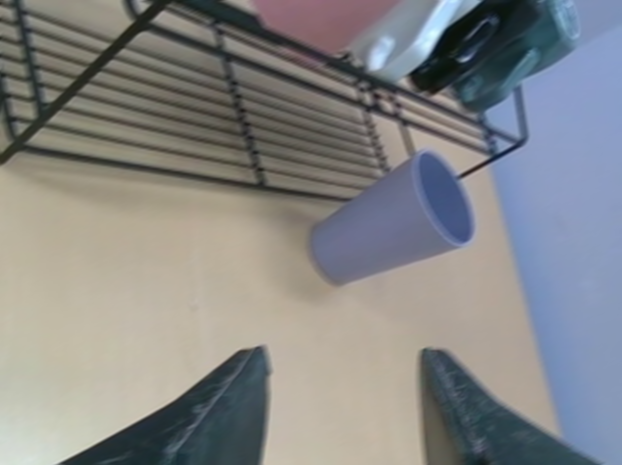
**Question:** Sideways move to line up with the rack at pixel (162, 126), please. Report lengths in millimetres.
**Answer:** 146 millimeters left

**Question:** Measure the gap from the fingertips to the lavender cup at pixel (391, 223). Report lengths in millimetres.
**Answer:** 392 millimeters

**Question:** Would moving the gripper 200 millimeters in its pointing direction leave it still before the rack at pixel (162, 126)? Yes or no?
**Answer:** yes

